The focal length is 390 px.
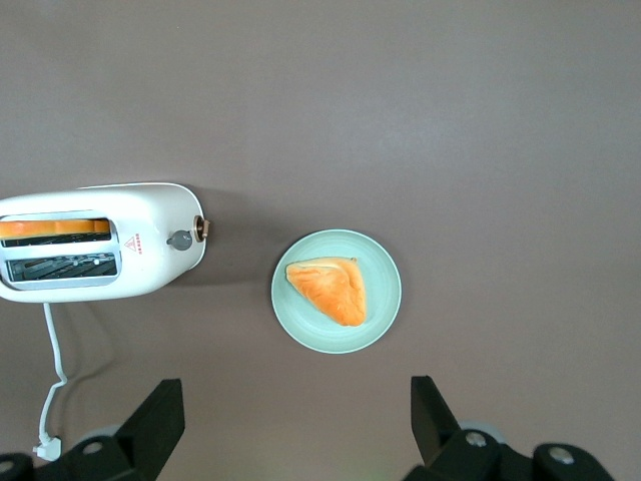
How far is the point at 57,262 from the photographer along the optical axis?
0.470 m

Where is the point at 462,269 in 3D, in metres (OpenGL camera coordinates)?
(0.219, -0.044, -0.613)

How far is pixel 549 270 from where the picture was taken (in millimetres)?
614

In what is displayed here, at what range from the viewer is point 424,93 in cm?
56.8

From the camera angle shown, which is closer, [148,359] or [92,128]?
[92,128]

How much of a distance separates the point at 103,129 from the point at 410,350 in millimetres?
590

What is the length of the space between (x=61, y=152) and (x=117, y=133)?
0.304ft

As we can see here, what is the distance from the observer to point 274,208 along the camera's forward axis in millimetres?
597

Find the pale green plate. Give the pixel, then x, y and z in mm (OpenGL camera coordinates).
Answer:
(375, 290), at (79, -77, -610)

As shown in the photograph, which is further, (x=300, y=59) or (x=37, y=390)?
(x=37, y=390)

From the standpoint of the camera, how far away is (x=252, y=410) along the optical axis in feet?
2.149

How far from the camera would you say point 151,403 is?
12.0cm

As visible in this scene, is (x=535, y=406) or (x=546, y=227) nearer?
(x=546, y=227)

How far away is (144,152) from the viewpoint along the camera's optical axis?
1.906ft

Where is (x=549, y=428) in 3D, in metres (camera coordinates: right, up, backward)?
(0.389, -0.324, -0.662)

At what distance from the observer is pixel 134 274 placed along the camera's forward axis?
44.5cm

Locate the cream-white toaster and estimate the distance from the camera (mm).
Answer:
(96, 256), 458 mm

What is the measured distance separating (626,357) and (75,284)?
0.835 m

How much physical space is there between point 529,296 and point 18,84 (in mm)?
847
